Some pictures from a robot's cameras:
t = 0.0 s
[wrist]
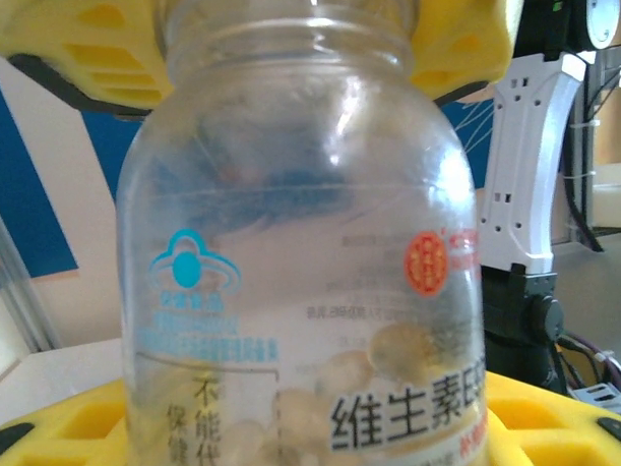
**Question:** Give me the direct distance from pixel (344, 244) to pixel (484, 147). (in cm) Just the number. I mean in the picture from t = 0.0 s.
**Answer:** 67.8

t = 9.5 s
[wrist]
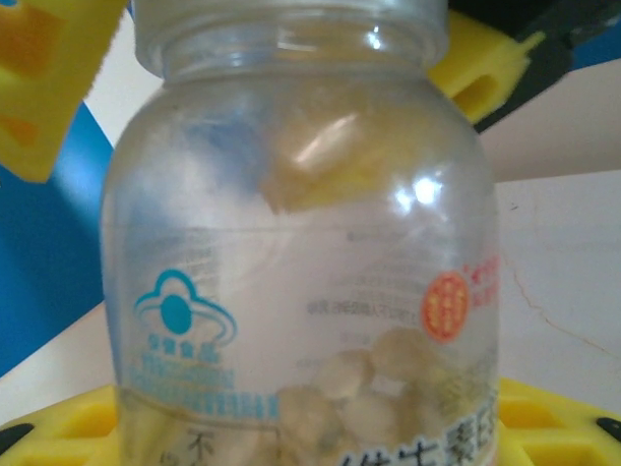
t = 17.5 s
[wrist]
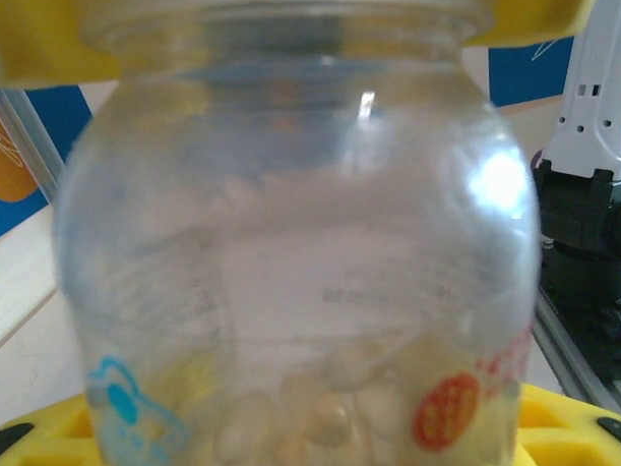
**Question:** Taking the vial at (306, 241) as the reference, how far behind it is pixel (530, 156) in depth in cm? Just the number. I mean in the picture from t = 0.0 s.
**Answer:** 30.2

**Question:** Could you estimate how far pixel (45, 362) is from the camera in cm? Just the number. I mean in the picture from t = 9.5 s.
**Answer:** 46.4

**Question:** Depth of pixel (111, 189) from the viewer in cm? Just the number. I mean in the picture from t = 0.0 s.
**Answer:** 69.6

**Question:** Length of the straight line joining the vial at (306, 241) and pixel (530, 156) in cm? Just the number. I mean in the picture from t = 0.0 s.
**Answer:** 36.6

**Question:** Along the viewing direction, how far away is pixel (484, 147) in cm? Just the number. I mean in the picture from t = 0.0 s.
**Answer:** 65.4

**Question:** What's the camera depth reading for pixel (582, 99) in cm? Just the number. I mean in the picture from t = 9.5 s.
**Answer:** 54.5

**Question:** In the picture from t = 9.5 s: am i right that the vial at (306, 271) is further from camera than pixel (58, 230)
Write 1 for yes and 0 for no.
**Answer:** 0

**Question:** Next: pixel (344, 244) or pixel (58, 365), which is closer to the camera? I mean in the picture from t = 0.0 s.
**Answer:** pixel (344, 244)

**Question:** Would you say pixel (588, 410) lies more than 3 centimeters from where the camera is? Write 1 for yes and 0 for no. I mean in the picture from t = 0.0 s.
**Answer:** 1

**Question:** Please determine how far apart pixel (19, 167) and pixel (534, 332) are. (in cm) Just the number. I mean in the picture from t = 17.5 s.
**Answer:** 81.8

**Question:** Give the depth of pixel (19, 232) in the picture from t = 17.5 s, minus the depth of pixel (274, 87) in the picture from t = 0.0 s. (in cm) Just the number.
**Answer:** 61.3

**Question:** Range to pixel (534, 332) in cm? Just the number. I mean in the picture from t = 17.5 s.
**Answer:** 38.4

